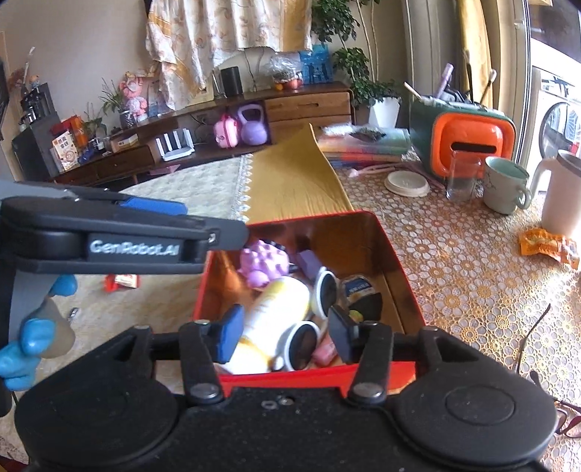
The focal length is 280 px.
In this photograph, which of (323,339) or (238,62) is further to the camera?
(238,62)

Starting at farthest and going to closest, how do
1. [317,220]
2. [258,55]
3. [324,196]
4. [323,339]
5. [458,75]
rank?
[258,55] → [458,75] → [324,196] → [317,220] → [323,339]

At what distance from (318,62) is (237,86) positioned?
22.40 inches

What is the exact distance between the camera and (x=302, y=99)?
147.7cm

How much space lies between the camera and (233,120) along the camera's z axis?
5.337 ft

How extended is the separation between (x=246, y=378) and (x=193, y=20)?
6.560ft

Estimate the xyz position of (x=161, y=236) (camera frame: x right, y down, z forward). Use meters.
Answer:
(-0.046, 0.000, 0.092)

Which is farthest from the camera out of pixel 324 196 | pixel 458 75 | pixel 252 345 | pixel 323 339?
pixel 458 75

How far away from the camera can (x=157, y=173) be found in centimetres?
194.1

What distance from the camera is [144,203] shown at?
17.4 cm

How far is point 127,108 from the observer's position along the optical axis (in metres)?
1.657

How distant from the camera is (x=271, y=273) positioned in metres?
0.271

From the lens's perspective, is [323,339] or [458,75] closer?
[323,339]

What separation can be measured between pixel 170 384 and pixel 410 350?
238mm

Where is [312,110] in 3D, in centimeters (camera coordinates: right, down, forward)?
(13.3, -74.1, 151.2)

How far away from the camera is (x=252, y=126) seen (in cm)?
160.6

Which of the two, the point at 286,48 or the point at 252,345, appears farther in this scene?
the point at 286,48

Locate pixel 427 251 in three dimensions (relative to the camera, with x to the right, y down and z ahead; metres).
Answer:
(0.179, 0.018, 0.331)

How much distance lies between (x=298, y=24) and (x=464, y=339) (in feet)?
5.943

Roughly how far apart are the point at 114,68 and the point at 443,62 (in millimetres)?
2293

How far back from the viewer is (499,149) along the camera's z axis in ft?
1.261

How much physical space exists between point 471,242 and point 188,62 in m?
1.898

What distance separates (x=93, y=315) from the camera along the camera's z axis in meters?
0.306
